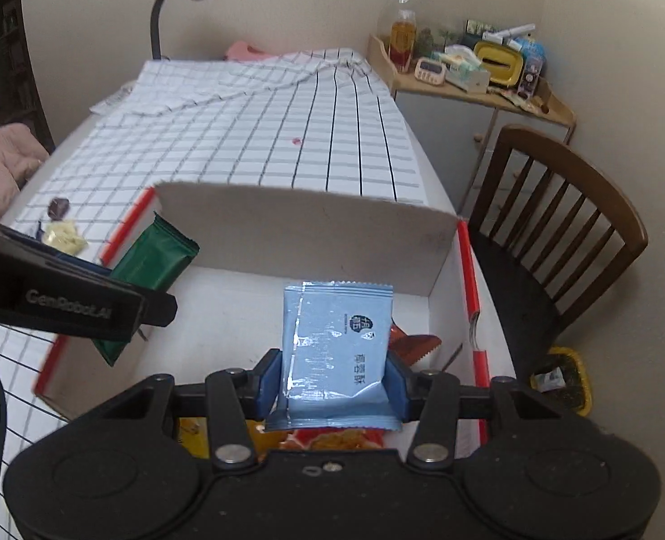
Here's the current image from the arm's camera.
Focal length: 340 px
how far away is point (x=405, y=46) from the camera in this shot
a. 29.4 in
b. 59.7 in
a
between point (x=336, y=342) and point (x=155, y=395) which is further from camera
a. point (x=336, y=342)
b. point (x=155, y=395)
a
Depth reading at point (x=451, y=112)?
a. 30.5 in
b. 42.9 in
a
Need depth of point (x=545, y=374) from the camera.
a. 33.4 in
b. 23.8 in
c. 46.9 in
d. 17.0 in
a
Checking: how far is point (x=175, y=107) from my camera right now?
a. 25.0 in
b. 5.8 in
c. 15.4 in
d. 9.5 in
a
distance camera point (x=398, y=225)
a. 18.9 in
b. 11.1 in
b
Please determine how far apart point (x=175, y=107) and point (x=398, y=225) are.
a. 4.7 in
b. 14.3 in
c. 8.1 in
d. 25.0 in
d
